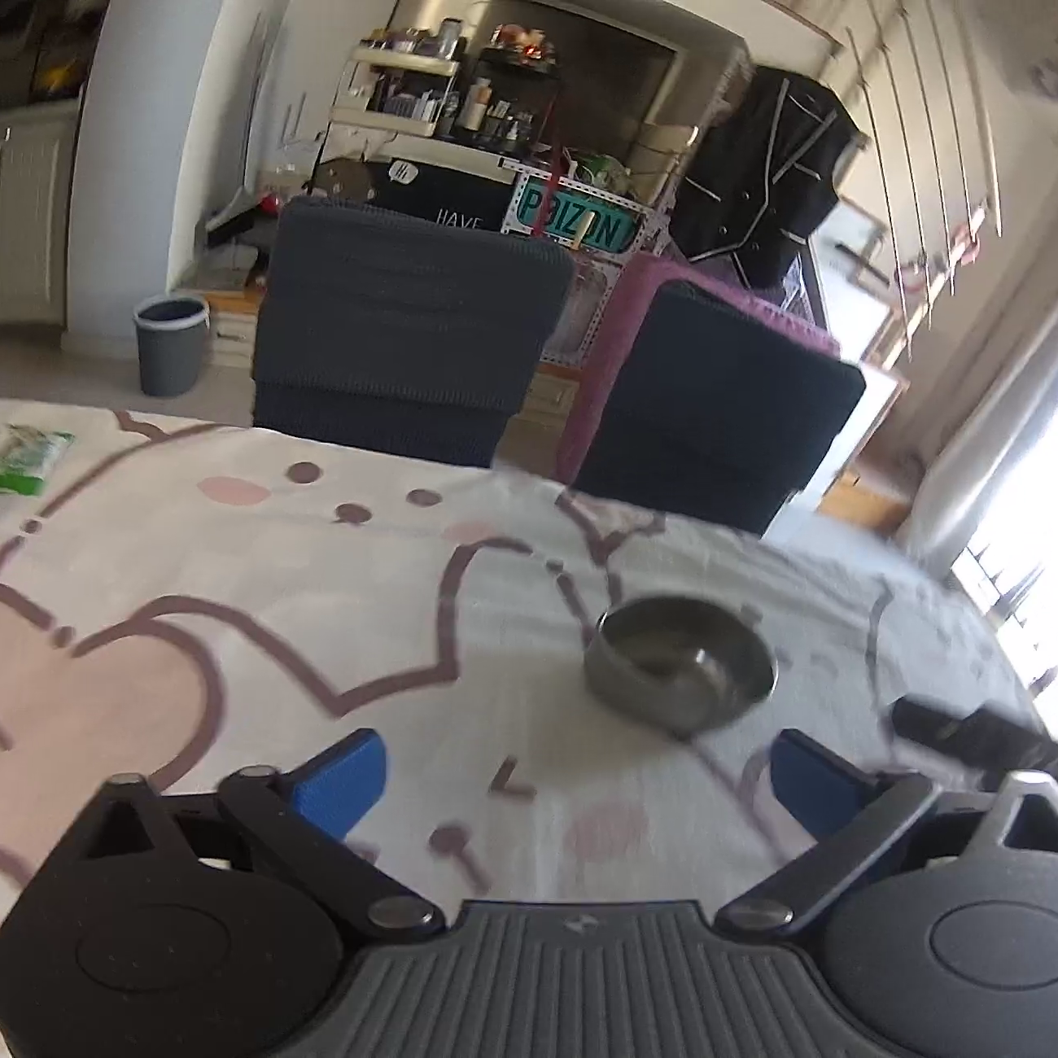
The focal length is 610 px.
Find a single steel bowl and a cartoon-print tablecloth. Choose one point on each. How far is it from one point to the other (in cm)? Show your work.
Single steel bowl: at (678, 659), depth: about 38.3 cm
Cartoon-print tablecloth: at (216, 618), depth: about 28.9 cm
Difference in the image plane: about 26.1 cm
Depth difference = 38.3 - 28.9 = 9.4 cm
Distance = sqrt(difference in the image plane^2 + depth difference^2) = sqrt(26.1^2 + 9.4^2) = 27.7 cm
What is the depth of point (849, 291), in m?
1.78
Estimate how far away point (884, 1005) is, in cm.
4.3
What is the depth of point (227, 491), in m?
0.35
